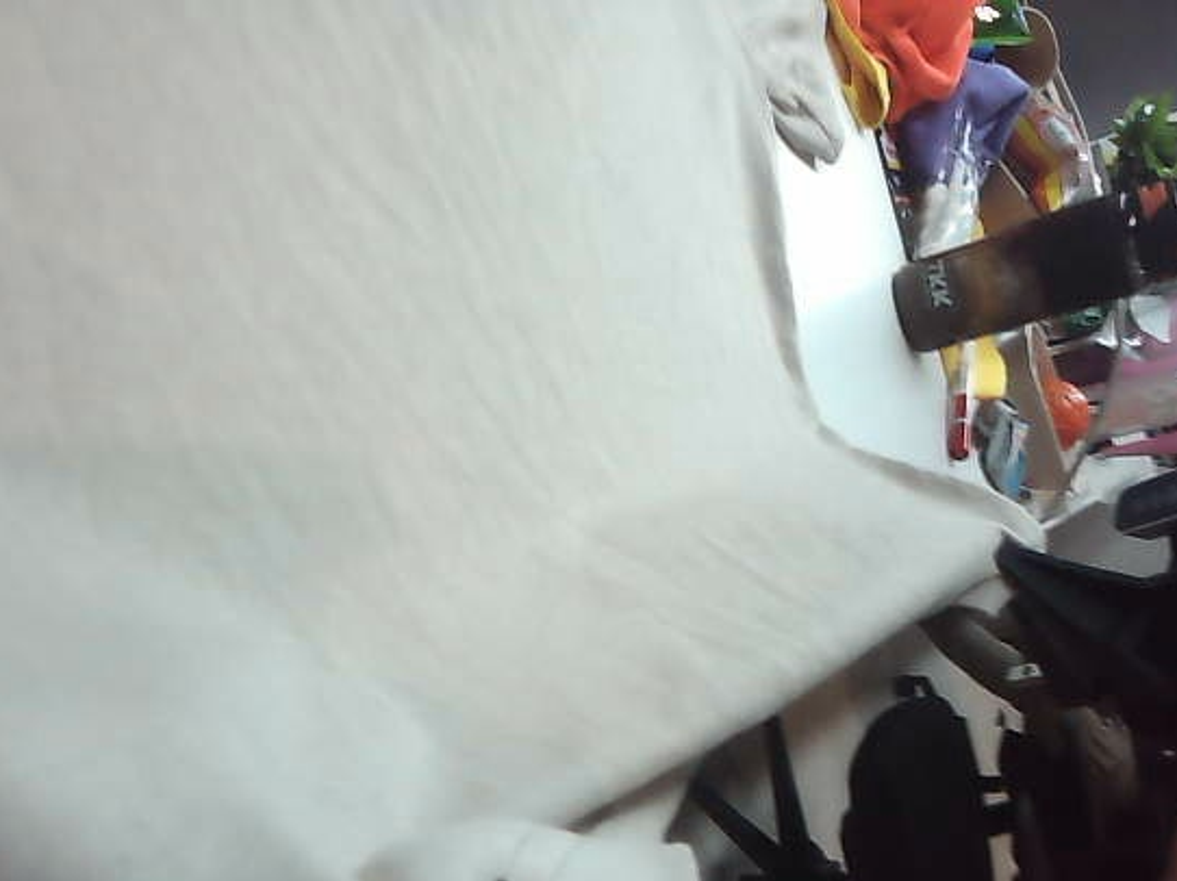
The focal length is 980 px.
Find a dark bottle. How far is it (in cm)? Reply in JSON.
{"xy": [1034, 274], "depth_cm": 67.9}
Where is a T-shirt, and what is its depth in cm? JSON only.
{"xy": [274, 437], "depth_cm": 22.2}
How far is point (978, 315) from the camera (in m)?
0.709
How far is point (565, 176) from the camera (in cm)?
36.1
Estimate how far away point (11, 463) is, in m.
0.172
